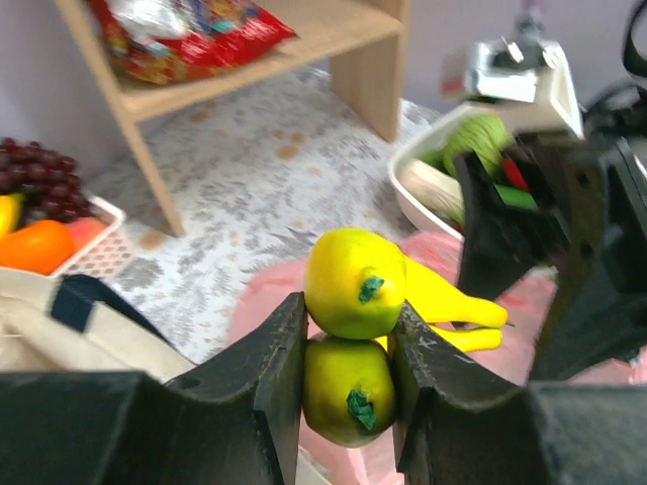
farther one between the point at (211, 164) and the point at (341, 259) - the point at (211, 164)
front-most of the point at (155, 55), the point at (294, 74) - the point at (155, 55)
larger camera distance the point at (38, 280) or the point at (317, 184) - the point at (317, 184)
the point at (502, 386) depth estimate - 2.8 inches
